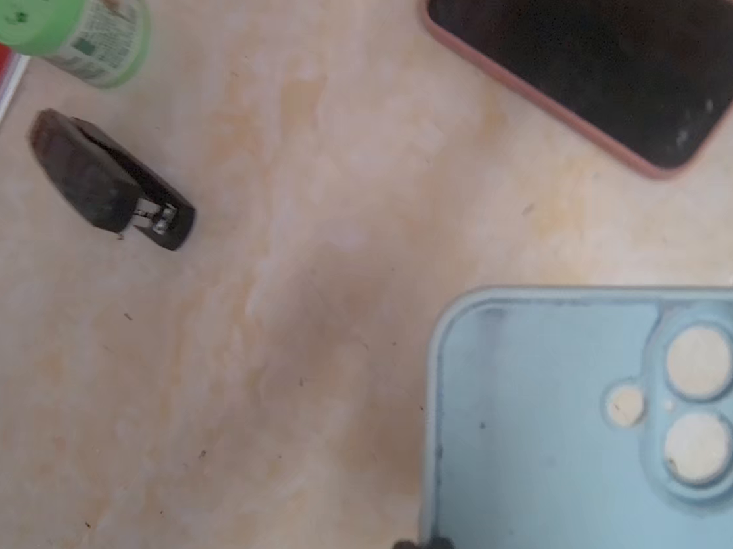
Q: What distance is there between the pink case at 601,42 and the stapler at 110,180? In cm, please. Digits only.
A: 24.8
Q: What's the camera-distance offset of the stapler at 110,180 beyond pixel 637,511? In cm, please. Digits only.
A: 15.9
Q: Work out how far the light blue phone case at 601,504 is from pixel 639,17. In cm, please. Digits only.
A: 19.9
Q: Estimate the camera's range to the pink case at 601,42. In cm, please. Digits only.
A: 19.9
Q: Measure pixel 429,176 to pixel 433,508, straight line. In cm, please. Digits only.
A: 17.2
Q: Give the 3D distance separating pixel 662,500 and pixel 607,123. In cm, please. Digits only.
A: 15.8
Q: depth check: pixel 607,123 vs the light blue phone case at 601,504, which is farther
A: pixel 607,123
